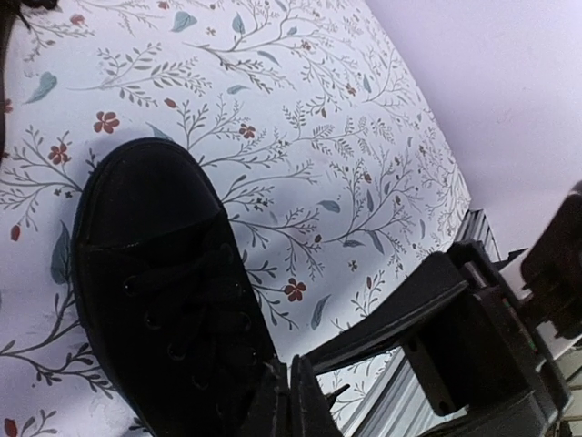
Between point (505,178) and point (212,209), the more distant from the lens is point (505,178).
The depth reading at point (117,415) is 122 millimetres.
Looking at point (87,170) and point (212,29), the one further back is point (212,29).
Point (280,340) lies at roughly 197 millimetres from the camera.
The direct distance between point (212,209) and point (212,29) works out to 185 millimetres.
